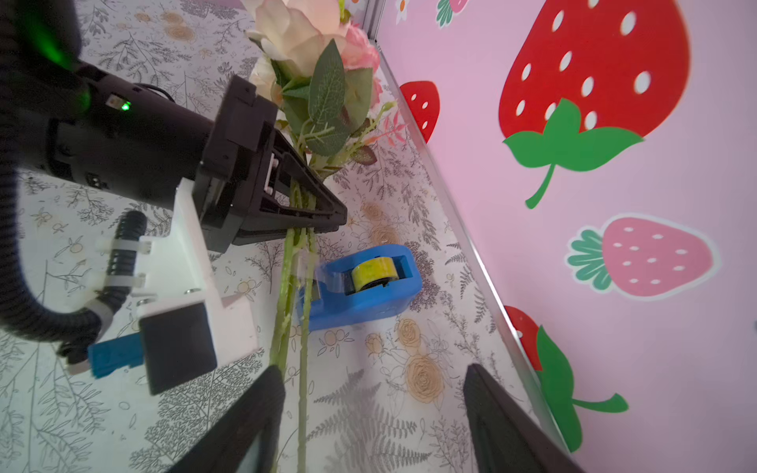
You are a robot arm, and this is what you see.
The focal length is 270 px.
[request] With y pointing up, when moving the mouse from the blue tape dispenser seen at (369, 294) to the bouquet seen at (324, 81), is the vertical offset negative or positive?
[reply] positive
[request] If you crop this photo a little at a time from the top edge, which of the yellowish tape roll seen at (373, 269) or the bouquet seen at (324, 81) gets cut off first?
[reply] the bouquet
